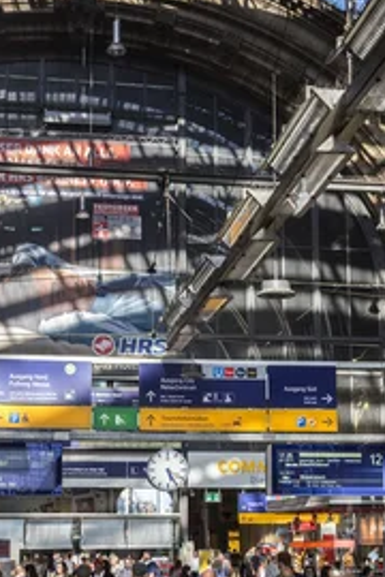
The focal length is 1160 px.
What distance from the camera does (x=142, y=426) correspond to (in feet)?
73.8

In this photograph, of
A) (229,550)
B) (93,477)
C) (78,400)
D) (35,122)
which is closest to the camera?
(78,400)

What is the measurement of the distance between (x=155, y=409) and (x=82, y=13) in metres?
14.3

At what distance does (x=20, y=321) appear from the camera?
31.4 meters

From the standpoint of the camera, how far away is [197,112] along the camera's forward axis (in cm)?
3455

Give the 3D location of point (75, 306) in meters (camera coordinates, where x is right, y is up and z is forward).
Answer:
(-3.19, -0.51, 31.87)

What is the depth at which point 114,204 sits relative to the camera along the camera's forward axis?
3285cm

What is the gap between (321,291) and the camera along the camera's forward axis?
110 feet

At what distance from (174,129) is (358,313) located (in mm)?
7557

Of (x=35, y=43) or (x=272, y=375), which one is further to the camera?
(x=35, y=43)

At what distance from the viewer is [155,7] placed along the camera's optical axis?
32.8m

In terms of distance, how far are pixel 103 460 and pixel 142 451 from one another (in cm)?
288

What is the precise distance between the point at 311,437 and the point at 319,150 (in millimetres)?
9401

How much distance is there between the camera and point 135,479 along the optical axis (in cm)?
2822

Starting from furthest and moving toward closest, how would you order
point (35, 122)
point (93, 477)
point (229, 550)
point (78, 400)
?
point (229, 550), point (35, 122), point (93, 477), point (78, 400)

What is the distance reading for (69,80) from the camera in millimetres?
33942

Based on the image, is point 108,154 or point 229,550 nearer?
point 108,154

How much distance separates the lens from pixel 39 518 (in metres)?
29.4

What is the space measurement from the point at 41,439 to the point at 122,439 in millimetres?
1594

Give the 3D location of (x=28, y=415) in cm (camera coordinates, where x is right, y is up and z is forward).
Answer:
(-312, -243, 2203)

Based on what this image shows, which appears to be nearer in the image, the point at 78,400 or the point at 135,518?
the point at 78,400

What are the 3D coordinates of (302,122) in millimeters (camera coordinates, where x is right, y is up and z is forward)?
(1322, 1974, 14068)

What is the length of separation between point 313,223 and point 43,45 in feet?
30.1
